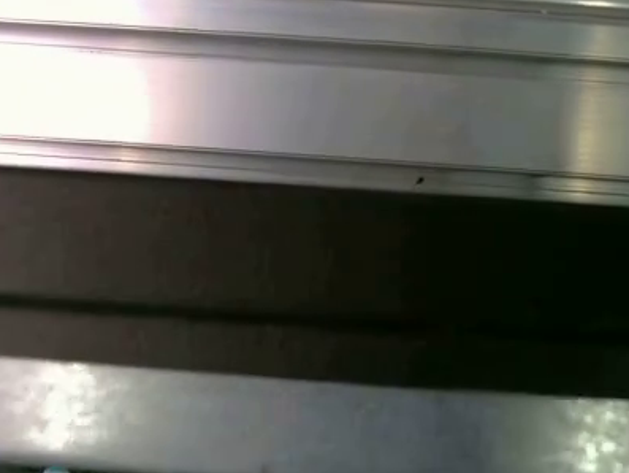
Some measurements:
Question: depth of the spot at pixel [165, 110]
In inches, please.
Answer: 8.3 inches

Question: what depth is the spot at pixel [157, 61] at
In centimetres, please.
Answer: 21.1 centimetres

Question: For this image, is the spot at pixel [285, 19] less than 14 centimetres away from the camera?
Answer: no

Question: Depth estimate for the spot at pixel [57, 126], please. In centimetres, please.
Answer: 21.2 centimetres

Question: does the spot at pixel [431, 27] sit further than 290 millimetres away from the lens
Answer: no

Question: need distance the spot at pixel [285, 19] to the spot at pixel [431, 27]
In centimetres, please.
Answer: 4.9 centimetres

